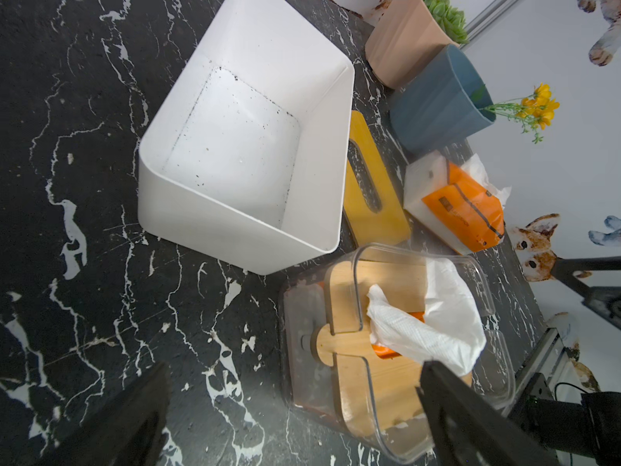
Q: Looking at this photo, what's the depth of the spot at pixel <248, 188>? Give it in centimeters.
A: 25.8
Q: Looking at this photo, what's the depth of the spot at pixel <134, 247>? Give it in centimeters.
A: 18.7
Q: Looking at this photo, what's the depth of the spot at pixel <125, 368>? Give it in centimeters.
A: 16.6
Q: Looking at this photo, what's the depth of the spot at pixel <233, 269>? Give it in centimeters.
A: 22.6
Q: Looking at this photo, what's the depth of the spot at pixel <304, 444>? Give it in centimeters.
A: 22.1
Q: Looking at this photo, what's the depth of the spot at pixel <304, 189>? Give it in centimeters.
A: 26.5
